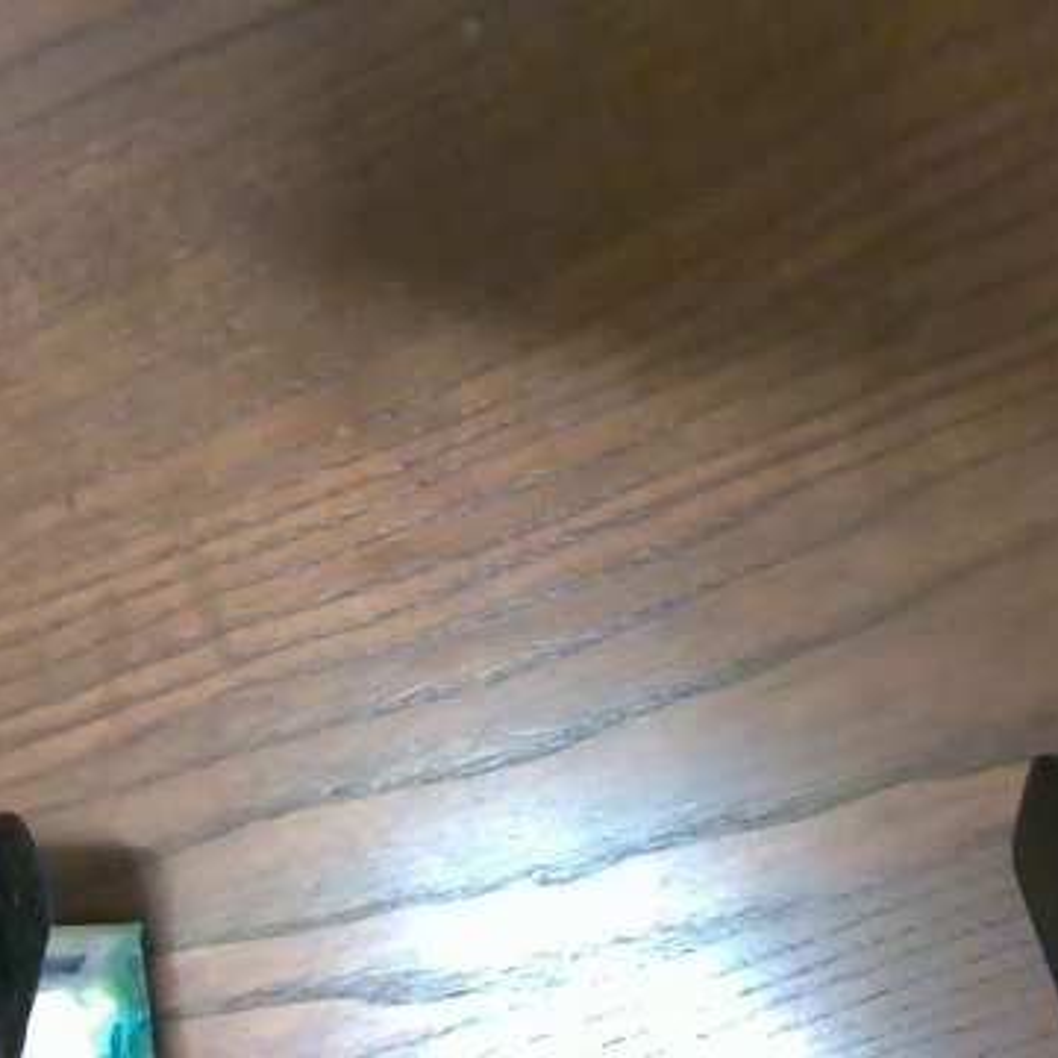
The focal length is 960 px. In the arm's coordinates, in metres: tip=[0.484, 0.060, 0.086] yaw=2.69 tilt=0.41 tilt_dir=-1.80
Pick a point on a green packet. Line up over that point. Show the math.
Green packet: at (92, 985)
Spot straight below the gripper: (546, 688)
Offset right in the image ≈ -0.084 m
Offset up in the image ≈ -0.055 m
Image right, in the arm's axes = (cos(yaw), sin(yaw)) = (cos(2.69), sin(2.69)) = (-0.900, 0.436)
Image up, in the arm's axes = (-sin(yaw), cos(yaw)) = (-0.436, -0.900)
Move = offset right × image right + offset up × image up = -0.084 × (-0.900, 0.436) + (-0.055) × (-0.436, -0.900) = (0.100, 0.013) m
Target = tip + move = (0.484, 0.060) + (0.100, 0.013) = (0.584, 0.073) m
Distance to move = √(0.100² + 0.013²) = 0.101 m
Already lined up (within 0.02 m)? 0.101 ≥ 0.02, so no
